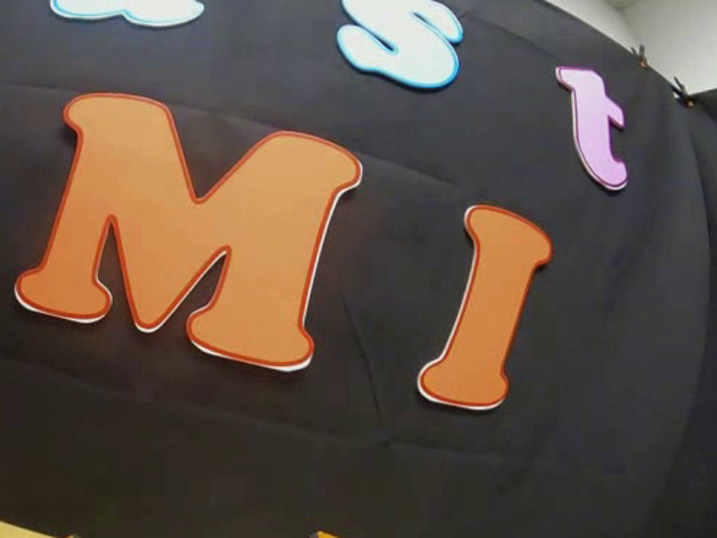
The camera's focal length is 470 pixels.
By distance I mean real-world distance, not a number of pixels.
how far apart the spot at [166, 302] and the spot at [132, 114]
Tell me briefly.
I get 260 mm.
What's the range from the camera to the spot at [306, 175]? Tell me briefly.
The spot at [306, 175] sits about 530 mm away.
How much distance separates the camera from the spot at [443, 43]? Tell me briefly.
About 644 mm from the camera.
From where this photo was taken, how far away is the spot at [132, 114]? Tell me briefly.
Roughly 472 mm.
